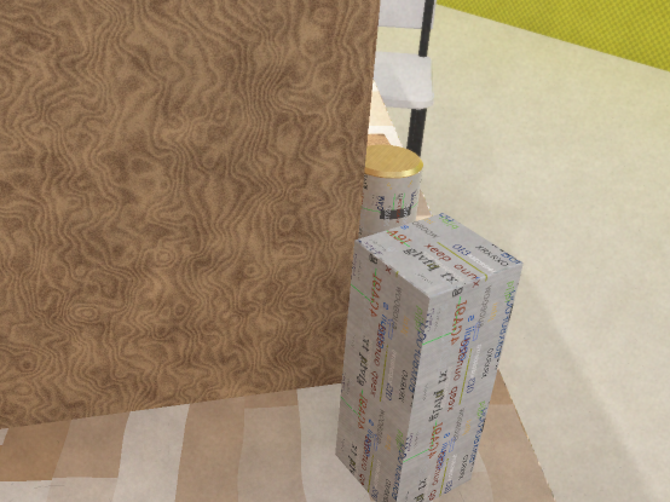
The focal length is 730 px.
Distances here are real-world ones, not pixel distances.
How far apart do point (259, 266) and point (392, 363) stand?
0.14 m

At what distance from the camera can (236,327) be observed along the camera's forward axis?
55.3 centimetres

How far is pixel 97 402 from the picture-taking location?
554 millimetres

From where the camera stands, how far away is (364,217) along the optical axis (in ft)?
2.44

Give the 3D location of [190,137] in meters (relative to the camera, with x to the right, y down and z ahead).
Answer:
(-0.093, -0.073, 0.463)

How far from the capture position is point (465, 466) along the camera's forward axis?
1.704 feet

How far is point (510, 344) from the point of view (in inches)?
72.99

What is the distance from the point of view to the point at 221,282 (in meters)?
0.53

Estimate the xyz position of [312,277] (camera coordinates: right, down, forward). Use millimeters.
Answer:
(-17, 20, 548)

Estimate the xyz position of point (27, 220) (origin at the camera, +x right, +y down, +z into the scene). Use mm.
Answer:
(-200, -20, 461)

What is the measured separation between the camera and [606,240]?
91.95 inches

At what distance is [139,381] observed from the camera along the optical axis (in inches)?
21.85

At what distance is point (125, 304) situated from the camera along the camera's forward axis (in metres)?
0.52

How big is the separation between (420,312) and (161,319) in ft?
0.70
